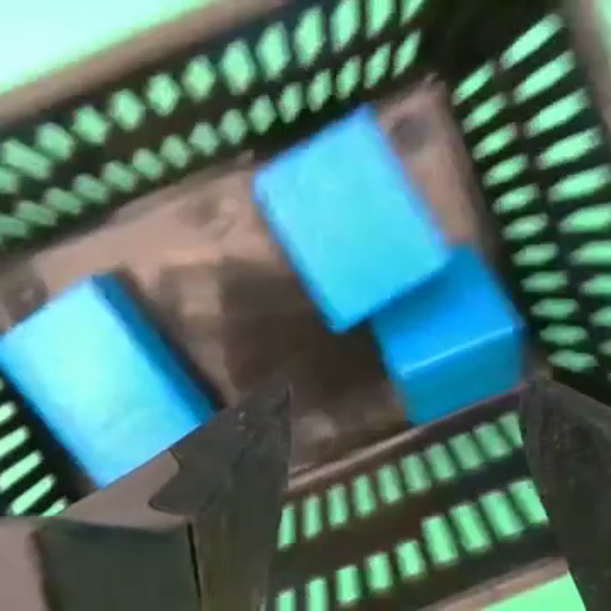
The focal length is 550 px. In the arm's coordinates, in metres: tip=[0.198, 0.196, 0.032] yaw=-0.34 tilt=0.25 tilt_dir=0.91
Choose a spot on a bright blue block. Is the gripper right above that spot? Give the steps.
Bright blue block: pixel (355, 229)
Going straight down, the gripper lands at: (395, 390)
Offset right in the picture ≈ -0.009 m
Offset up in the picture ≈ 0.035 m
Picture right, in the arm's axes = (cos(yaw), sin(yaw)) = (cos(-0.34), sin(-0.34)) = (0.943, -0.333)
Picture up, in the arm's axes = (-sin(yaw), cos(yaw)) = (0.333, 0.943)
Move = offset right × picture right + offset up × picture up = -0.009 × (0.943, -0.333) + 0.035 × (0.333, 0.943) = (0.003, 0.036) m
Goal = tip + move = (0.198, 0.196) + (0.003, 0.036) = (0.201, 0.232) m
Length of the move = √(0.003² + 0.036²) = 0.036 m
Lined up (within 0.02 m)? 0.036 ≥ 0.02, so no
